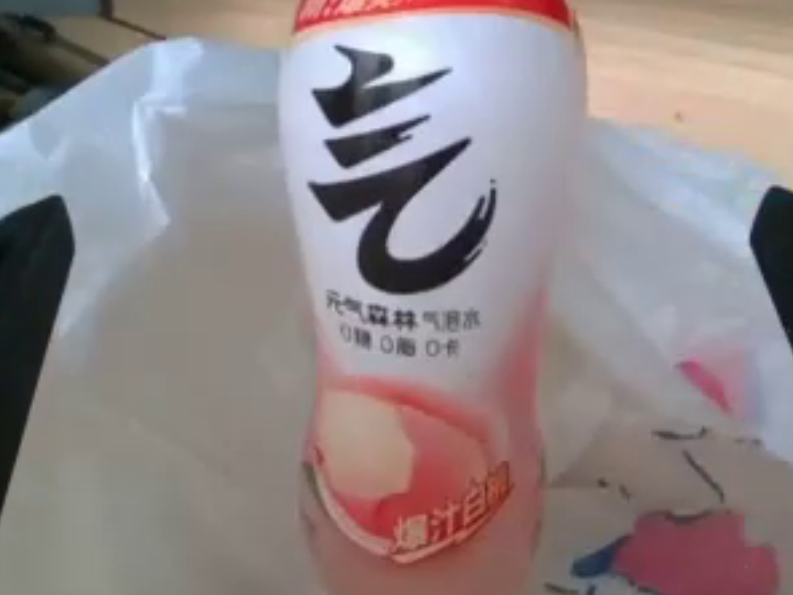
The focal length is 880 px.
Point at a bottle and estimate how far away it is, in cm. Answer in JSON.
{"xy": [432, 60], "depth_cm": 15.9}
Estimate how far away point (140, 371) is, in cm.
20.1
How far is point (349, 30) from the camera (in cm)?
16.3
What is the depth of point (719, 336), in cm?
25.6
